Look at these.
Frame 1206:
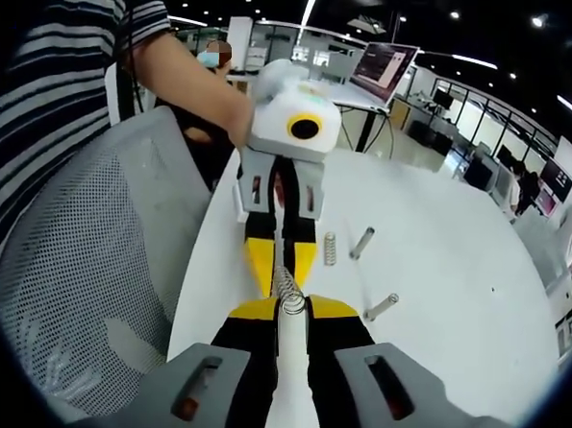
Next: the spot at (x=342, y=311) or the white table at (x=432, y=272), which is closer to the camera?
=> Between the spot at (x=342, y=311) and the white table at (x=432, y=272), the one more in the foreground is the spot at (x=342, y=311).
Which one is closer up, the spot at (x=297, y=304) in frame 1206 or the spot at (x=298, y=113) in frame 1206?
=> Between the spot at (x=297, y=304) in frame 1206 and the spot at (x=298, y=113) in frame 1206, the one that comes first in depth is the spot at (x=297, y=304) in frame 1206.
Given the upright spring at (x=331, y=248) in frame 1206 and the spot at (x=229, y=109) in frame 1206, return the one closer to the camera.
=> Measured from the camera, the closer of the upright spring at (x=331, y=248) in frame 1206 and the spot at (x=229, y=109) in frame 1206 is the spot at (x=229, y=109) in frame 1206.
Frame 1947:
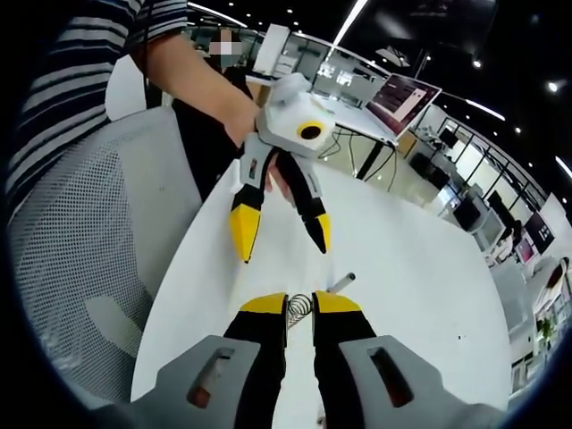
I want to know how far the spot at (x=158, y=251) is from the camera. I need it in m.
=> Relative to the camera, the spot at (x=158, y=251) sits at a depth of 0.203 m.
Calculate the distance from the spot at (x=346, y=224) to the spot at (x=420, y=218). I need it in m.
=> The direct distance between the spot at (x=346, y=224) and the spot at (x=420, y=218) works out to 0.360 m.
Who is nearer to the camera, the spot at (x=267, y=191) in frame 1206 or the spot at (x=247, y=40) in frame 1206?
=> Of the two, the spot at (x=267, y=191) in frame 1206 and the spot at (x=247, y=40) in frame 1206, the one nearest the camera is the spot at (x=267, y=191) in frame 1206.
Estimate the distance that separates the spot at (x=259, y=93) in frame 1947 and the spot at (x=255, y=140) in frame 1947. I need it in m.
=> The spot at (x=255, y=140) in frame 1947 lies at a distance from the spot at (x=259, y=93) in frame 1947 of about 1.889 m.
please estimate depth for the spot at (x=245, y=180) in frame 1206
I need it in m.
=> The z-distance from the camera to the spot at (x=245, y=180) in frame 1206 is 0.168 m.
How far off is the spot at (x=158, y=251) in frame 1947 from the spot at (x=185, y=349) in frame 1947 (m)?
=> The 3D distance between the spot at (x=185, y=349) in frame 1947 and the spot at (x=158, y=251) in frame 1947 comes to 0.131 m.
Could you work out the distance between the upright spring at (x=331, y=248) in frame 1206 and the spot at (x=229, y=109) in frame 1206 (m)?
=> The Euclidean distance from the upright spring at (x=331, y=248) in frame 1206 to the spot at (x=229, y=109) in frame 1206 measures 0.230 m.
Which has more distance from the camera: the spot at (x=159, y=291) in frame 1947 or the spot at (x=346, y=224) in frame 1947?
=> Of the spot at (x=346, y=224) in frame 1947 and the spot at (x=159, y=291) in frame 1947, the more distant from the viewpoint is the spot at (x=346, y=224) in frame 1947.
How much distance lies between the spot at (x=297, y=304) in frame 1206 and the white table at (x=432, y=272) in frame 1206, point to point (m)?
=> The distance separating the spot at (x=297, y=304) in frame 1206 and the white table at (x=432, y=272) in frame 1206 is roughly 0.301 m.
